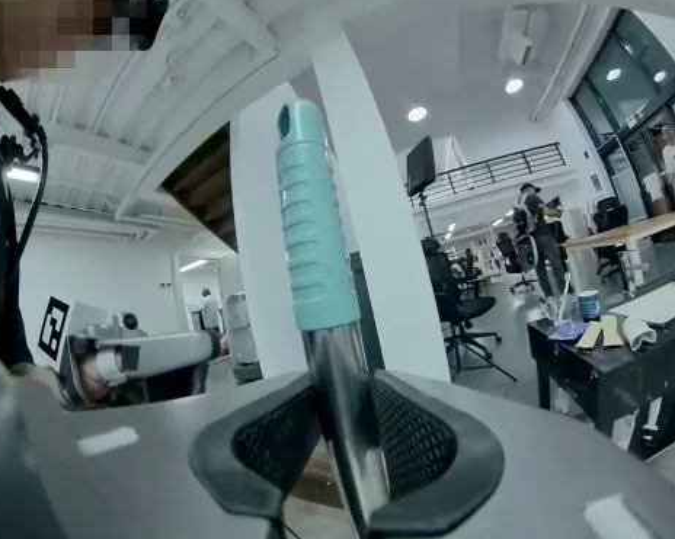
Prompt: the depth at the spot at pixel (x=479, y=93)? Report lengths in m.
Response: The spot at pixel (x=479, y=93) sits about 4.18 m away.

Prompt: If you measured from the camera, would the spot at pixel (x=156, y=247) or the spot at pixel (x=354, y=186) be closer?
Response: The spot at pixel (x=354, y=186) is closer.

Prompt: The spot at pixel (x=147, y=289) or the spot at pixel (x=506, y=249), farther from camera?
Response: That's the spot at pixel (x=506, y=249).

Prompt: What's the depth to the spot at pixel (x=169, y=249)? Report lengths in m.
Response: Roughly 3.32 m.

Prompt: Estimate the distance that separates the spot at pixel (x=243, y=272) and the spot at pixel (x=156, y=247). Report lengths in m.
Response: ~3.03 m

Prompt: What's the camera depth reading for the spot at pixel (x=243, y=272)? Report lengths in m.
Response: Estimated at 1.34 m.

